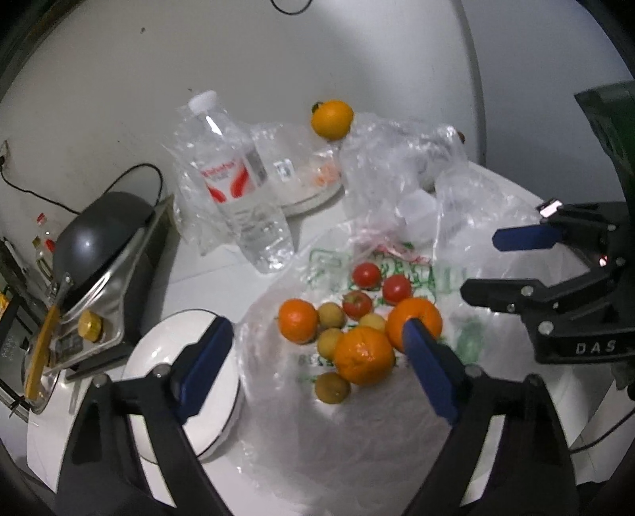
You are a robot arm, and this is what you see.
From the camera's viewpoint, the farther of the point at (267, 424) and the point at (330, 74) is the point at (330, 74).
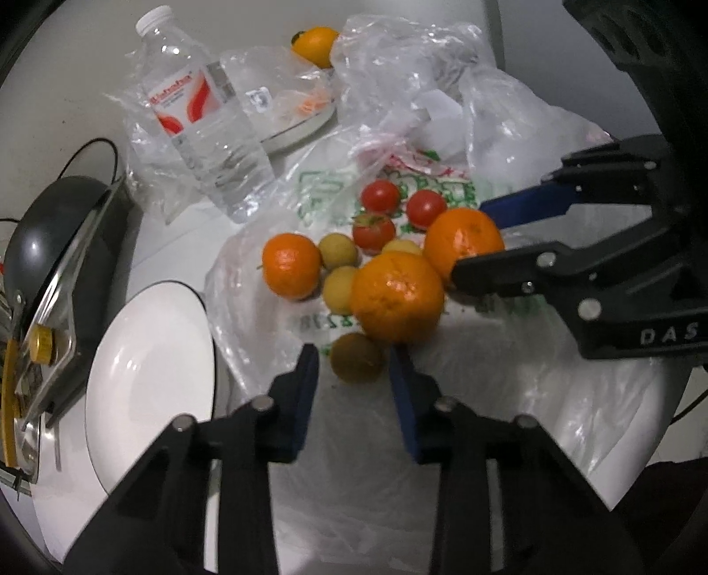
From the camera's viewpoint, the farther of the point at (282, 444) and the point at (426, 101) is the point at (426, 101).
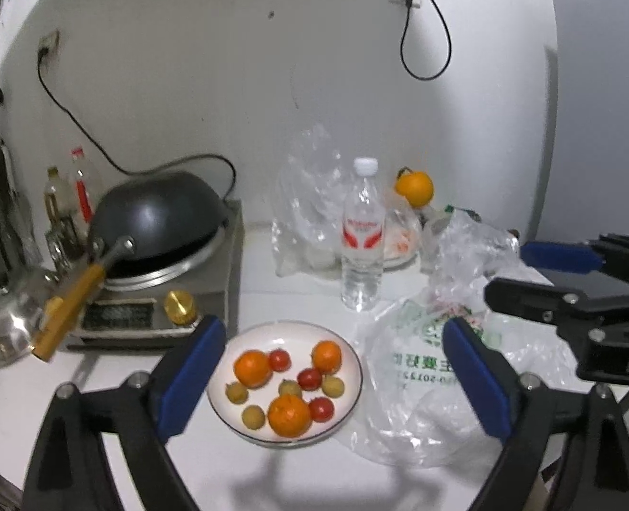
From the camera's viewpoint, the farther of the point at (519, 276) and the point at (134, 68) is the point at (134, 68).
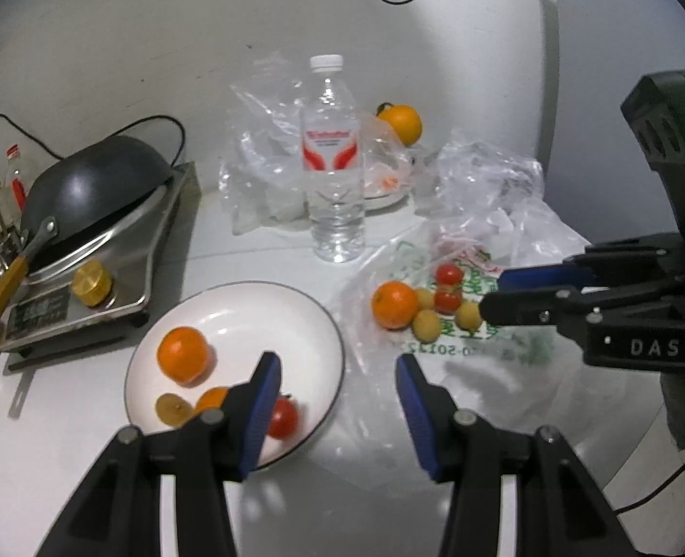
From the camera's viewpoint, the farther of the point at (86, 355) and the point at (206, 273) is the point at (206, 273).
